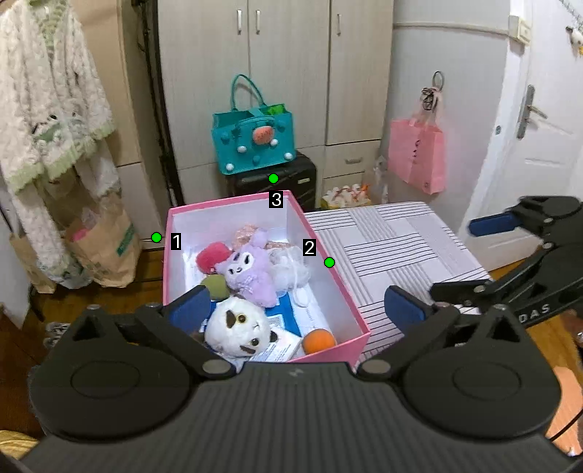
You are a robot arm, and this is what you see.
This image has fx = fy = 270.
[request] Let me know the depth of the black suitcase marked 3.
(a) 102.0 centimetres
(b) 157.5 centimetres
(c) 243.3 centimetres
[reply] a
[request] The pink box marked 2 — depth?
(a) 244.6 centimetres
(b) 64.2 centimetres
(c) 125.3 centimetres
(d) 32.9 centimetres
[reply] d
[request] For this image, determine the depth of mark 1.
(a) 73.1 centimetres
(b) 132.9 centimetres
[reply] b
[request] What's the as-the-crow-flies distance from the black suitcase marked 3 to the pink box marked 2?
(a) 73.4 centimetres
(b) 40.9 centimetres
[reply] a
